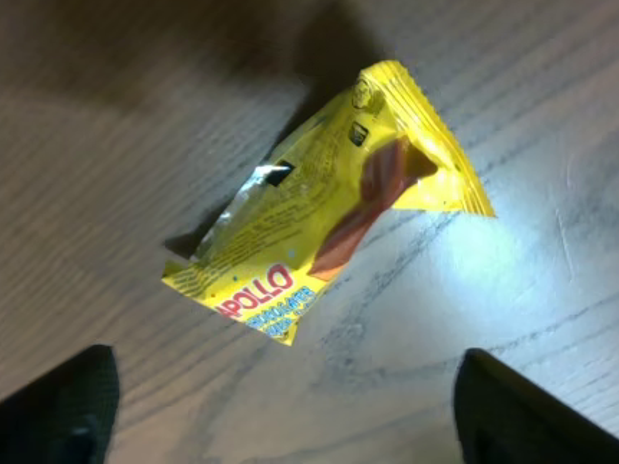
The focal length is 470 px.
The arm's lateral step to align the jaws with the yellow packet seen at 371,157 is 0.02 m right.
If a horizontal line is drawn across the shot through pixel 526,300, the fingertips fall below it.
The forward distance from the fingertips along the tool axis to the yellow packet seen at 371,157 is 0.04 m.
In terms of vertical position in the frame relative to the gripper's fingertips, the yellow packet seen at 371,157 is further up.
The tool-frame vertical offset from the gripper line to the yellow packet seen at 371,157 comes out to 0.03 m up.
